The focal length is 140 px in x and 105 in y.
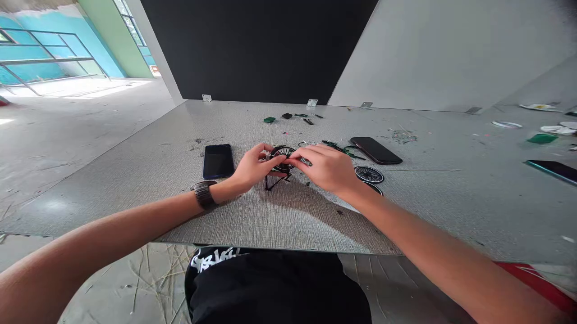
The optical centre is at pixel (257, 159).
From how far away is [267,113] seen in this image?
0.636 meters

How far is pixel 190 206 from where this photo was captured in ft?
0.720

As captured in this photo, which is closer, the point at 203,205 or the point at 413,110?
the point at 203,205

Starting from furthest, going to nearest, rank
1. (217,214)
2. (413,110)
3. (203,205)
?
(413,110), (217,214), (203,205)

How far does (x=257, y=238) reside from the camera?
228 mm

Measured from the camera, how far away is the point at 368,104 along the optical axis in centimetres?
74.7

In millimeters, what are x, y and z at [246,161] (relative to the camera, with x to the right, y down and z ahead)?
(-21, 5, 259)

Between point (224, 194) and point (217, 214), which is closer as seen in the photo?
point (224, 194)

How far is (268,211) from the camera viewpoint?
0.265 m

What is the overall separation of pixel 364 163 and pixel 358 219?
0.211 metres

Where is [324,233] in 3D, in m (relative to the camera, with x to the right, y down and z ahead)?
(0.114, 0.166, 0.237)

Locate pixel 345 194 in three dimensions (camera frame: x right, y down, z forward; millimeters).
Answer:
(143, 76, 225)

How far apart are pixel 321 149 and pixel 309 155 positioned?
0.028m

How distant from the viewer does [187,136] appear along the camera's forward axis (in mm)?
472

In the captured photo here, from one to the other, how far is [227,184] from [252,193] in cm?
8.4

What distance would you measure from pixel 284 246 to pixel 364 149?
0.412 m

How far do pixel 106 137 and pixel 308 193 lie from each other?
234.6cm

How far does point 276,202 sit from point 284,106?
68.0 cm

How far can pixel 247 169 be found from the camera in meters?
0.246

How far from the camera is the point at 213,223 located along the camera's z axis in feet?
0.805

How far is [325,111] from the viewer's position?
2.285 feet

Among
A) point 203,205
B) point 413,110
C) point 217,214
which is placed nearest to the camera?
point 203,205

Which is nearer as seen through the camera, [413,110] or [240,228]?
[240,228]
